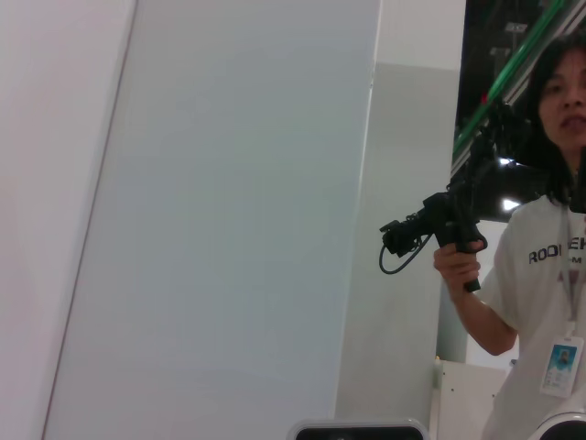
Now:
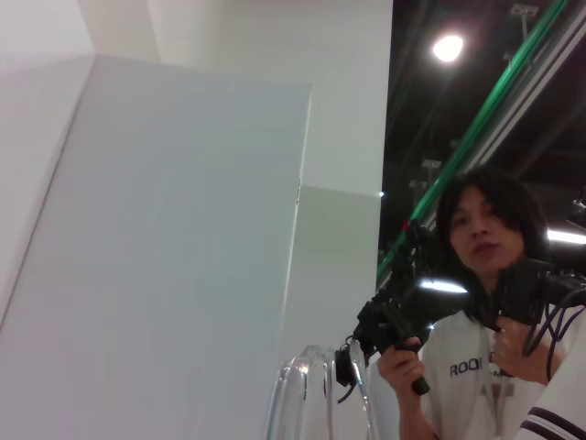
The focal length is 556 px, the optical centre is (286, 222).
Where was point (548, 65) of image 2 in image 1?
out of view
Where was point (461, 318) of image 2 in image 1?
[543, 203]
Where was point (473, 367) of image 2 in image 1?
[552, 253]
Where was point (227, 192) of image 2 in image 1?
[297, 78]
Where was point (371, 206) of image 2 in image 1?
[448, 82]
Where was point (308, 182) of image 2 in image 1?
[383, 59]
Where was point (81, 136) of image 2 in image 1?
[147, 21]
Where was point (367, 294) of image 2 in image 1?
[440, 176]
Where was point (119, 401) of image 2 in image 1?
[202, 285]
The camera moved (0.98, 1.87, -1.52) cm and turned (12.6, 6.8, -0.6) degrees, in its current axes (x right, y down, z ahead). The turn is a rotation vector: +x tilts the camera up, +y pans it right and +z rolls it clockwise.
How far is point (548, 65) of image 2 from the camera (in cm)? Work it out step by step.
Same point in image 1: out of view, so can't triangulate
Depth by eye ~ 301.0 cm
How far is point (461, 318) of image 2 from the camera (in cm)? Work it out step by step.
Same point in image 1: (543, 203)
Lens distortion: small
Corrected for the turn = (543, 203) rotated by (-12.6, -6.8, 0.6) degrees = (470, 327)
Shift in x = 470 - 461 = 9 px, too small to triangulate
Depth by eye ~ 112.6 cm
